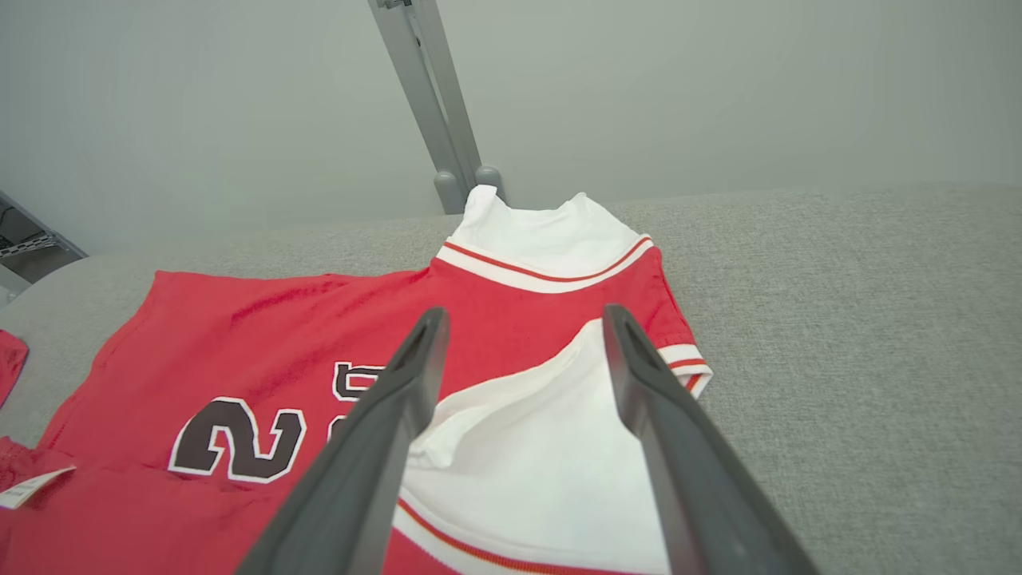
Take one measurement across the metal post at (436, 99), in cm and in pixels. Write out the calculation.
Actual size ≈ 7.6 cm
Endpoints: (411, 109), (461, 91)
Size in pixels = sqrt((461 - 411)^2 + (109 - 91)^2) = 53 px
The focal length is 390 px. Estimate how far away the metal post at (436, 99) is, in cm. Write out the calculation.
Distance from the camera = focal length * actual size / size in pixels = 390 * 7.6 / 53 = 55.9 cm
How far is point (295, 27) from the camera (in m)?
0.485
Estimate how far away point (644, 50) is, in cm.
45.9
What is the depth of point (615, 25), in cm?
44.4
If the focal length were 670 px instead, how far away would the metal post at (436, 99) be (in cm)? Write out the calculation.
Distance from the camera = focal length * actual size / size in pixels = 670 * 7.6 / 53 = 96.1 cm
